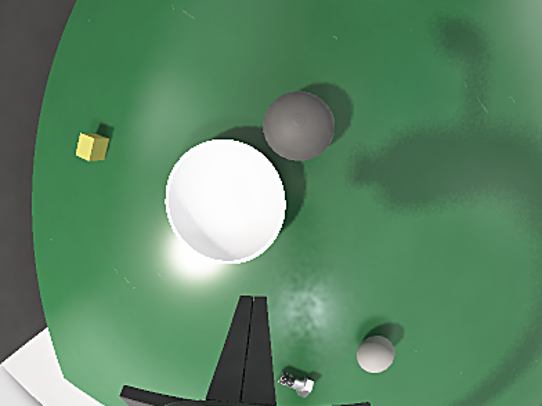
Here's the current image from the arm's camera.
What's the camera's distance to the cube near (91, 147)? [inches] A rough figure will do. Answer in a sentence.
The cube near (91, 147) sits about 9 in away.

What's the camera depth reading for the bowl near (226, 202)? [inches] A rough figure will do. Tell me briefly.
10 in, roughly.

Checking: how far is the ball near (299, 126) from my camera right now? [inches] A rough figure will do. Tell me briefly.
Close to 7 in.

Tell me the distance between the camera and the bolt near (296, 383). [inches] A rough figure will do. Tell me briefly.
Around 10 in.

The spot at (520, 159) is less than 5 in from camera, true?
no

